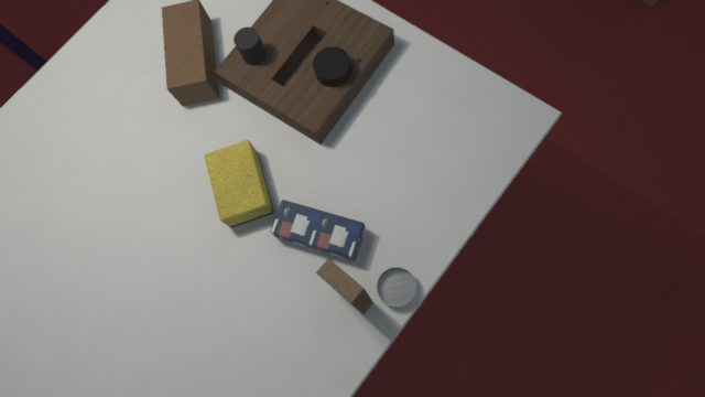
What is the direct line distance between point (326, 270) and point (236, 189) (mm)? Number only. 218
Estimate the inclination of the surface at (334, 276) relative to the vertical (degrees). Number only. 90
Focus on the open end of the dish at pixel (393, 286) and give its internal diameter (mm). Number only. 48
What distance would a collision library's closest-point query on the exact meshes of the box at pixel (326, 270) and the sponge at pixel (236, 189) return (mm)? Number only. 136
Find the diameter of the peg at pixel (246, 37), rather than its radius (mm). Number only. 35
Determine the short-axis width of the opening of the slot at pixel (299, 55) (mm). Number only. 25
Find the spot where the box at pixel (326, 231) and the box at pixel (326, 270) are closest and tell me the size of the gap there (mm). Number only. 25
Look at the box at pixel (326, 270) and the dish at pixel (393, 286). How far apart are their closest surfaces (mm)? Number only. 10
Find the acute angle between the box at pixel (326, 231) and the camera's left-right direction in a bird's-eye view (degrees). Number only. 18
